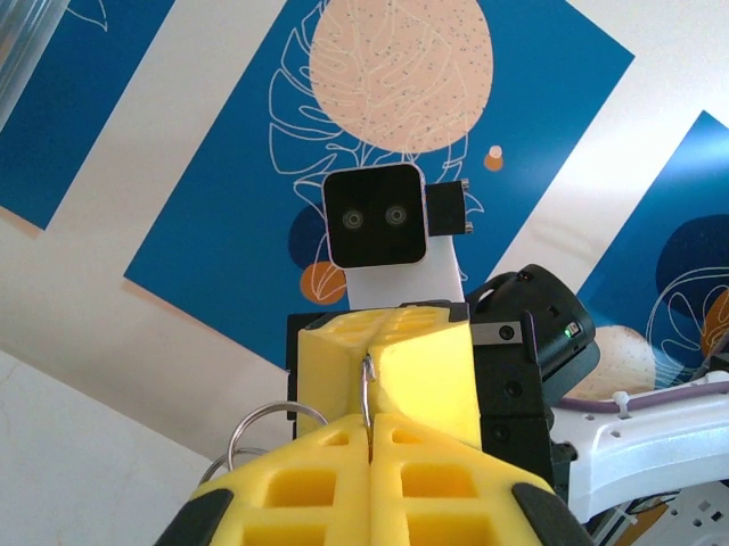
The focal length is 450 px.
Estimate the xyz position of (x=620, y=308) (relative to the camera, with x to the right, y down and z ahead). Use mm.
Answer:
(372, 53, 648)

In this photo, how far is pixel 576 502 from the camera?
0.869ft

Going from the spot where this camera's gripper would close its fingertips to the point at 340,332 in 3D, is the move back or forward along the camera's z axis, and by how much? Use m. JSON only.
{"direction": "forward", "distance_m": 0.031}

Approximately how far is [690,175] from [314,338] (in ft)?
2.34

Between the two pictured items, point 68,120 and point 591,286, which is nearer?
point 68,120

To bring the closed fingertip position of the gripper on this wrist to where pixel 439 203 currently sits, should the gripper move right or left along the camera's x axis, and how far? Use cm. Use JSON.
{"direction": "right", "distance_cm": 2.9}

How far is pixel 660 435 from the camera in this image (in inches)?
11.03

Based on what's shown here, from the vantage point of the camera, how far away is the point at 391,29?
56.8 centimetres

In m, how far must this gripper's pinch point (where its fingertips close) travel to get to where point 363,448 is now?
0.02

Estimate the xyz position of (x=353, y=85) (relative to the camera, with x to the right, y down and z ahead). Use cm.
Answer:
(-1.5, -24.0, 57.5)

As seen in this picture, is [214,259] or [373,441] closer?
[373,441]

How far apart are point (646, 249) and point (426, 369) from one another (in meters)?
0.66

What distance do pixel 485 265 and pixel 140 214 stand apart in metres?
0.47

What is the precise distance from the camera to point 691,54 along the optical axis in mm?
601

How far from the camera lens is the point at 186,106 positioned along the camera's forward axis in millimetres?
563

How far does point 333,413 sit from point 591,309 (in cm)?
63.7

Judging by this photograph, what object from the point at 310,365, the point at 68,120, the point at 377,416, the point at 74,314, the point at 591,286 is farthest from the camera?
the point at 591,286

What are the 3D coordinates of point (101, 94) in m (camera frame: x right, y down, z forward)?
(-0.329, -0.222, 0.553)

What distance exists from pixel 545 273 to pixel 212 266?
459 millimetres

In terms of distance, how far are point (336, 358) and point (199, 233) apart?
1.746ft

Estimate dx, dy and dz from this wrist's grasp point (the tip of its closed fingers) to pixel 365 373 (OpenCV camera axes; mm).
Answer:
(-2, -13, 3)

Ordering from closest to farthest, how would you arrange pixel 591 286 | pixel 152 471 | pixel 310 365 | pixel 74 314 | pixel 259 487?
pixel 259 487 < pixel 310 365 < pixel 152 471 < pixel 74 314 < pixel 591 286

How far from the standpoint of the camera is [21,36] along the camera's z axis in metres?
0.52

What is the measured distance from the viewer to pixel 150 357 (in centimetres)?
60.7

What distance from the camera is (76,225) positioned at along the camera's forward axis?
57.5 cm

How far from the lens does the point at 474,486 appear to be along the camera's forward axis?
66 mm
